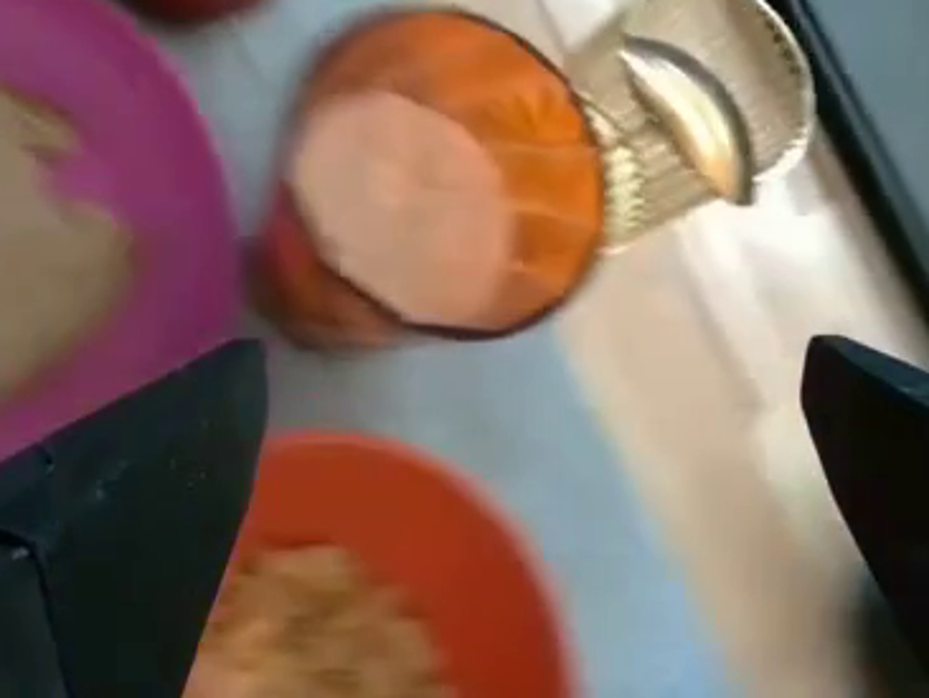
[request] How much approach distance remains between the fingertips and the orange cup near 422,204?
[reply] around 13.6 cm
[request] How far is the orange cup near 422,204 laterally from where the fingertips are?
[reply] left: 2.7 cm
